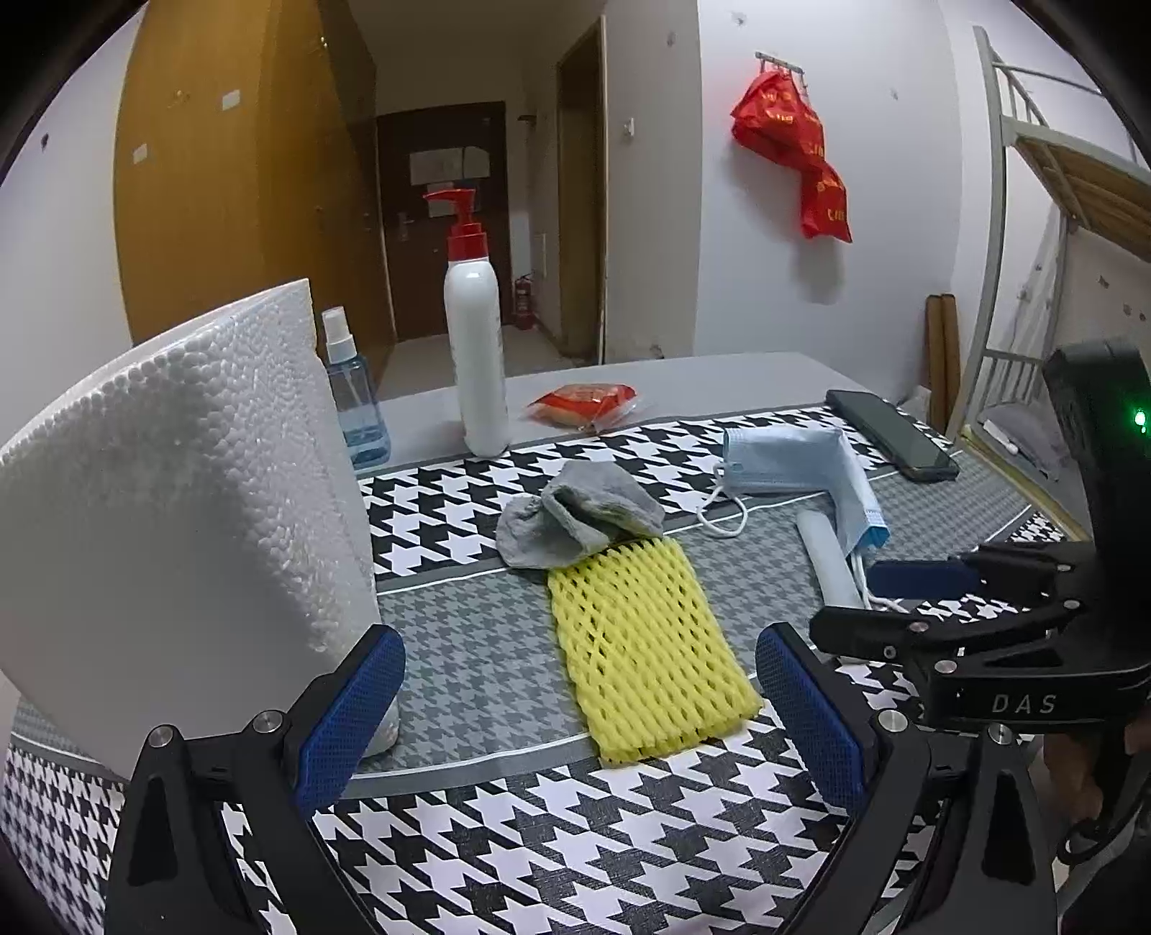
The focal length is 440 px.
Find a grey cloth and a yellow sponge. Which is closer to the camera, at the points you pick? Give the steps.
Grey cloth: pixel (593, 504), depth ≈ 22.3 cm
Yellow sponge: pixel (661, 683), depth ≈ 16.3 cm
Comparison: 16.3 < 22.3
Closer to the camera: yellow sponge
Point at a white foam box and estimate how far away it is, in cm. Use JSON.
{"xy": [198, 514], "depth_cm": 7.0}
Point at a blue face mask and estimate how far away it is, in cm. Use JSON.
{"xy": [777, 459], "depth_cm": 26.8}
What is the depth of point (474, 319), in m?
0.27
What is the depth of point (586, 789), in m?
0.14
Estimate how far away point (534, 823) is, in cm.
12.8
